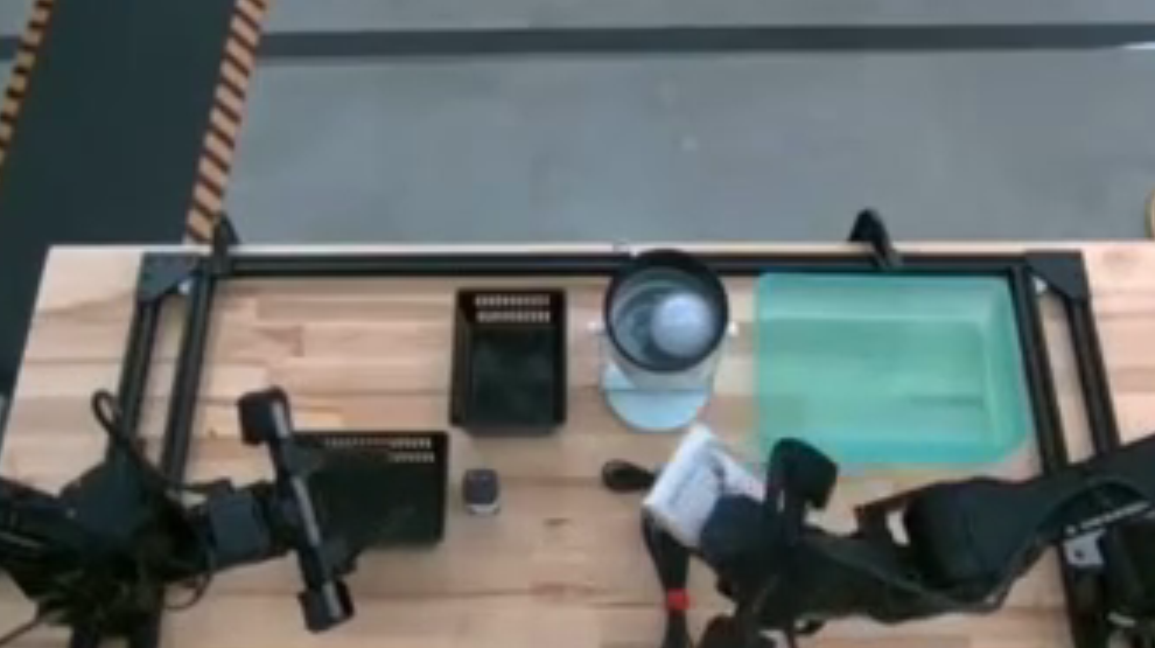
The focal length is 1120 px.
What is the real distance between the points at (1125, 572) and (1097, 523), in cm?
25.0
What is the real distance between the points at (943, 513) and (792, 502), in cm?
16.0
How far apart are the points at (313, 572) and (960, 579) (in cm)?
45.7
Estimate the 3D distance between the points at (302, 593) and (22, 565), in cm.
23.9
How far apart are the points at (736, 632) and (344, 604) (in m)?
0.30
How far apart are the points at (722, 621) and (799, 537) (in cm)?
13.7
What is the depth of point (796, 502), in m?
0.86
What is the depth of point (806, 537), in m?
0.71
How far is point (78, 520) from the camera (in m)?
0.78
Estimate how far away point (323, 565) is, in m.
0.82
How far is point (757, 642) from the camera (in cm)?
82.8
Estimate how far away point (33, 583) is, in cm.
88.7
